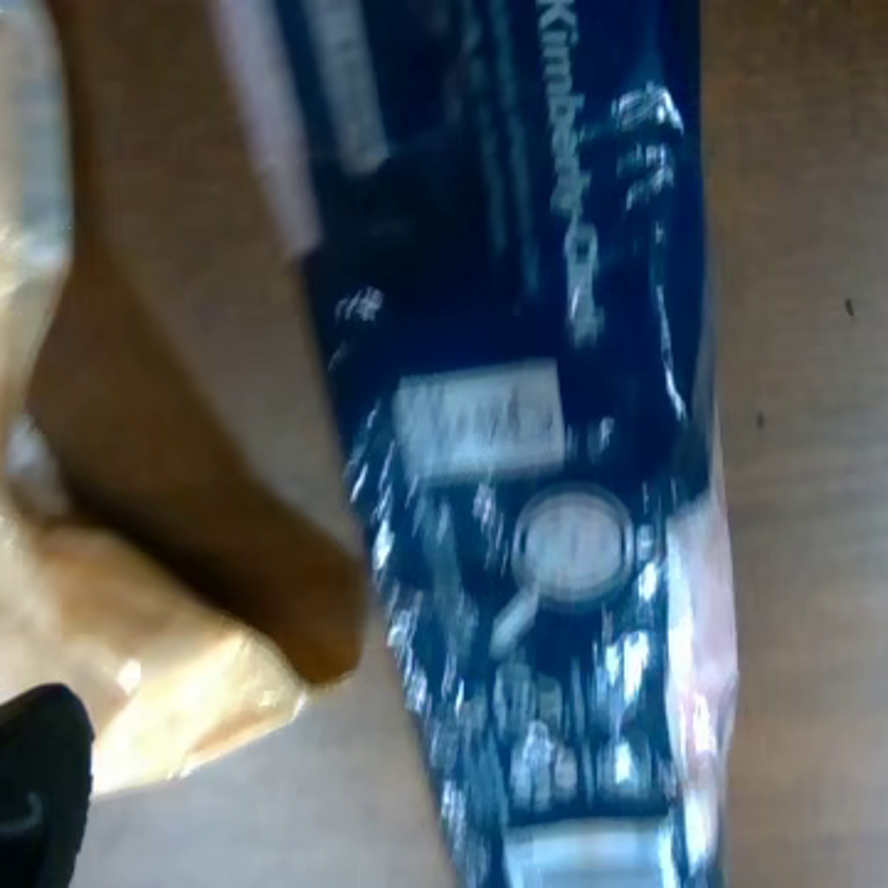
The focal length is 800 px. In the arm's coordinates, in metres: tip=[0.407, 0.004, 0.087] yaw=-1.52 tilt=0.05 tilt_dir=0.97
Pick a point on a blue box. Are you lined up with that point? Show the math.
Blue box: at (536, 445)
Going straight down, the gripper lands at: (539, 595)
Gap right in the picture ≈ -0.001 m
Gap up in the picture ≈ 0.025 m
Picture right, in the arm's axes = (cos(yaw), sin(yaw)) = (cos(-1.52), sin(-1.52)) = (0.051, -0.999)
Picture up, in the arm's axes = (-sin(yaw), cos(yaw)) = (0.999, 0.051)
Move = gap right × picture right + gap up × picture up = -0.001 × (0.051, -0.999) + 0.025 × (0.999, 0.051) = (0.025, 0.002) m
Goal = tip + move = (0.407, 0.004) + (0.025, 0.002) = (0.432, 0.006) m
Length of the move = √(0.025² + 0.002²) = 0.025 m
Lined up (within 0.02 m)? 0.025 ≥ 0.02, so no
